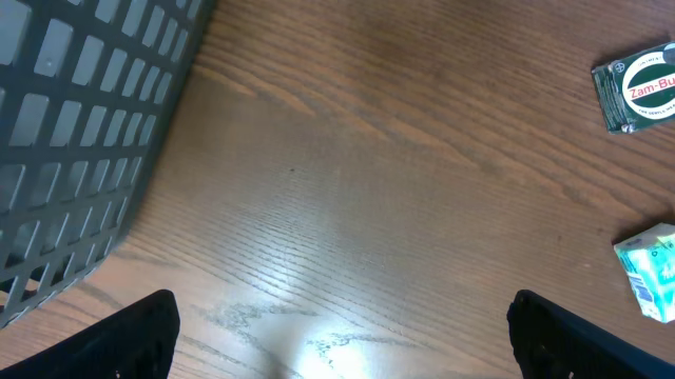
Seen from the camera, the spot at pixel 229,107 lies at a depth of 32 cm.
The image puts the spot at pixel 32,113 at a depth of 16 cm.
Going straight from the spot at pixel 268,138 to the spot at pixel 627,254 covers 34 cm.
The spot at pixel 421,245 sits 33 cm from the camera.
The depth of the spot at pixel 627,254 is 30 cm.
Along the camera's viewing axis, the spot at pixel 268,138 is 32 cm out.
